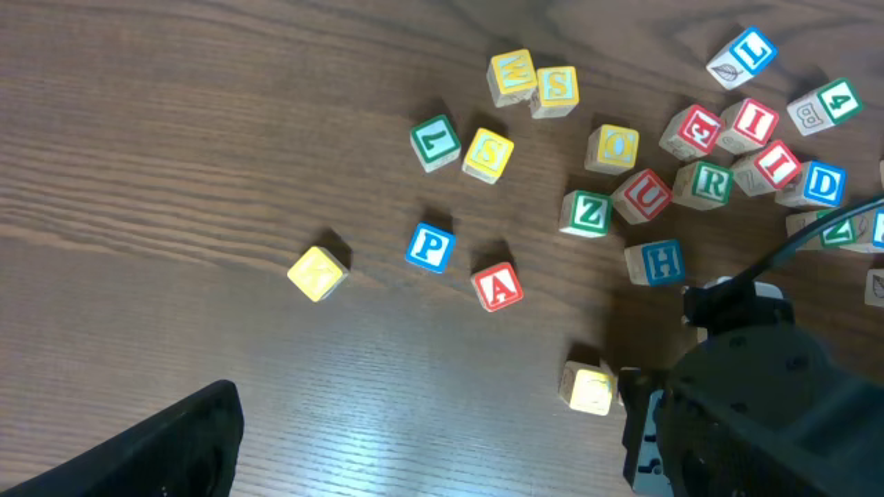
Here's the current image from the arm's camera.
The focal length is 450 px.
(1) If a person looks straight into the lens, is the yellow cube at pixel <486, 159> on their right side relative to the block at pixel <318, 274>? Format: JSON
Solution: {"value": "no"}
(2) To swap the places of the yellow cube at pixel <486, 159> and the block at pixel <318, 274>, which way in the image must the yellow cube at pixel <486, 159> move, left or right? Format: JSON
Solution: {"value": "left"}
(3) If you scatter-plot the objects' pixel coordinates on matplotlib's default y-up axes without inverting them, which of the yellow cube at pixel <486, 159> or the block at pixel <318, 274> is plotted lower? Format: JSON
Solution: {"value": "the yellow cube"}
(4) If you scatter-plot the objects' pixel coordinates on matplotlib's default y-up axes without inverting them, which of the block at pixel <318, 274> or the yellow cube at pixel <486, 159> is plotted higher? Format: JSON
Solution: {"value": "the block"}
